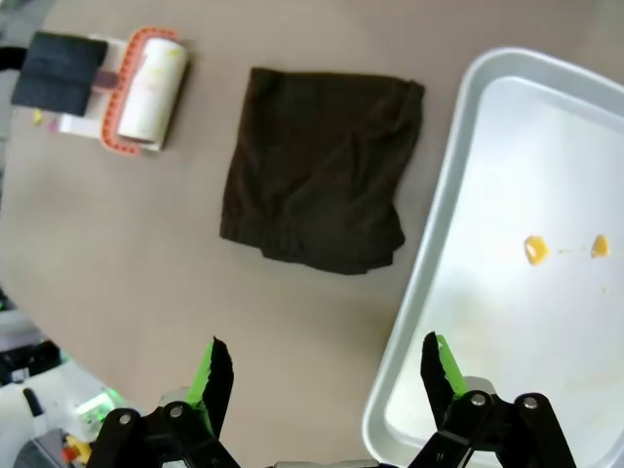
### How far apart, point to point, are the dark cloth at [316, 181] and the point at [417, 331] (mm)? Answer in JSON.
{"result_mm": 144}

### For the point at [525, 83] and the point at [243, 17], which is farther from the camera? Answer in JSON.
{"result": "point at [243, 17]"}

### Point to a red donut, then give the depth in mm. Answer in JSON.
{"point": null, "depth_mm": null}

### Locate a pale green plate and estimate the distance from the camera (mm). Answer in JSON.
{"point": null, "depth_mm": null}

